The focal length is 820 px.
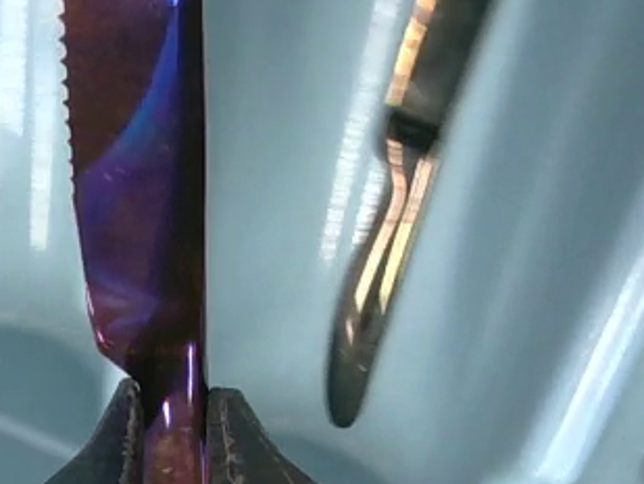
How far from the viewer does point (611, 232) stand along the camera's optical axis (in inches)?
9.25

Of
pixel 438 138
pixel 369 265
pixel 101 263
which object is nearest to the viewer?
pixel 101 263

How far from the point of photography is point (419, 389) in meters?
0.28

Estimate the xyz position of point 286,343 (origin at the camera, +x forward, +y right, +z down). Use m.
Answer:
(0.288, -0.013, 0.036)

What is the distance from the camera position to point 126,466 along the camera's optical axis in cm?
9.9

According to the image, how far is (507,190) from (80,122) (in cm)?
15.6

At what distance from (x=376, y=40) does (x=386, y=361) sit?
0.11 m

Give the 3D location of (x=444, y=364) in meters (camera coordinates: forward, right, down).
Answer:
(0.277, 0.040, 0.041)

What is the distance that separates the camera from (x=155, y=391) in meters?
0.13

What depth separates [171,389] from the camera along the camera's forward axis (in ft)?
0.43

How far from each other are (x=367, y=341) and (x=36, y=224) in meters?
0.13

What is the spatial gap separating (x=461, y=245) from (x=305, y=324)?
0.200 ft

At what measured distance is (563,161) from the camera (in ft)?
0.77

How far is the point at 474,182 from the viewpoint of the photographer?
9.76 inches

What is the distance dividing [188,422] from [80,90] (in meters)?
0.06

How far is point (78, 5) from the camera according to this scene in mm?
109

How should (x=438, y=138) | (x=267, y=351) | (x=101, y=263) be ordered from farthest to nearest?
(x=267, y=351) → (x=438, y=138) → (x=101, y=263)

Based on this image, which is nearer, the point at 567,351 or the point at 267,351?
the point at 567,351

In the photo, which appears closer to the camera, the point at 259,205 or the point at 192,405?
the point at 192,405

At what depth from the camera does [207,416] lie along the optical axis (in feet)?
0.44

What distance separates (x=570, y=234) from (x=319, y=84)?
0.273 ft

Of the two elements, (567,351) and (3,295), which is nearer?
(567,351)

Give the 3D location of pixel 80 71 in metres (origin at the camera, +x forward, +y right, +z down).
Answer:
(0.113, -0.034, -0.024)
